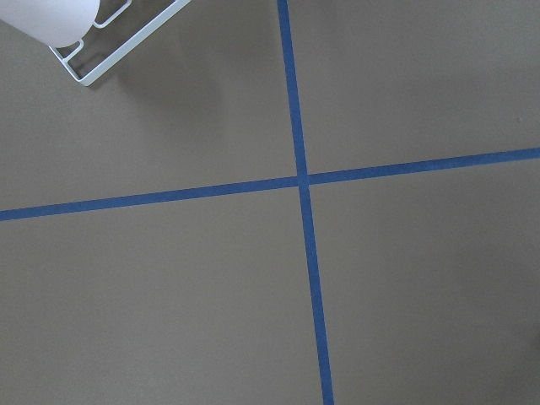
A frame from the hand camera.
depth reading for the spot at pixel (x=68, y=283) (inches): 15.4
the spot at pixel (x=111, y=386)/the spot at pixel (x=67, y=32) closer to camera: spot at pixel (x=67, y=32)
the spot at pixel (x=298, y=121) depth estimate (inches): 14.8
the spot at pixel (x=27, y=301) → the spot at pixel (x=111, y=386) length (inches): 4.7
